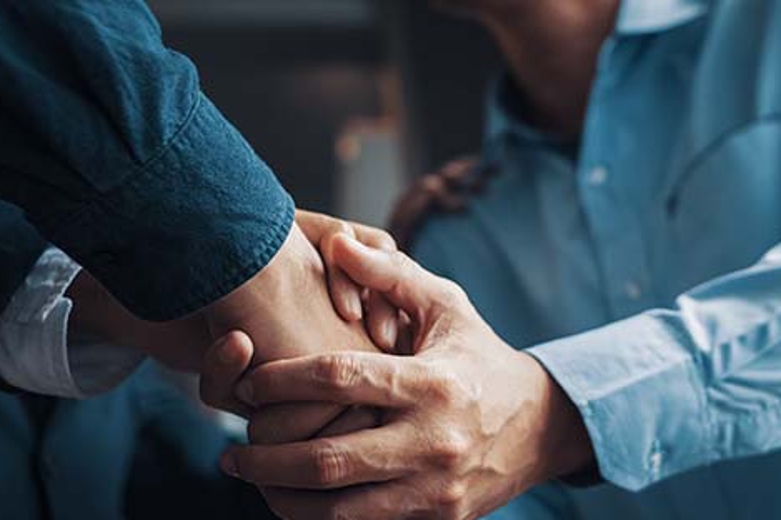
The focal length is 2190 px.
Determine the physical width of the rolled shirt cuff located at (x=184, y=222).
roughly 9.8 centimeters
